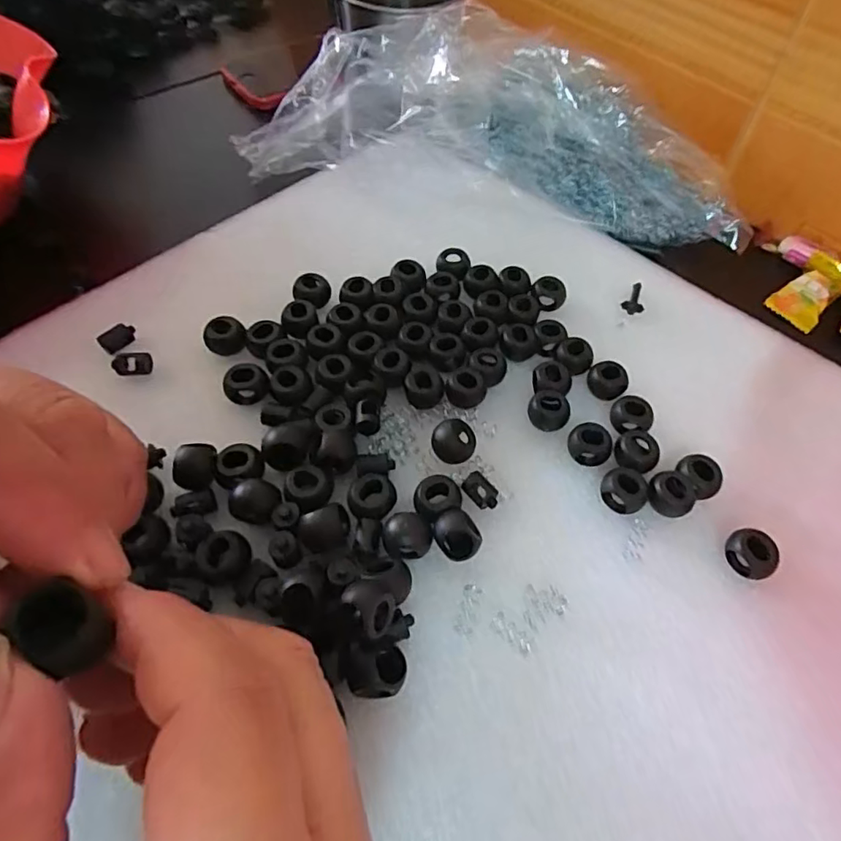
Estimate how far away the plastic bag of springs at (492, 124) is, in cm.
32.8
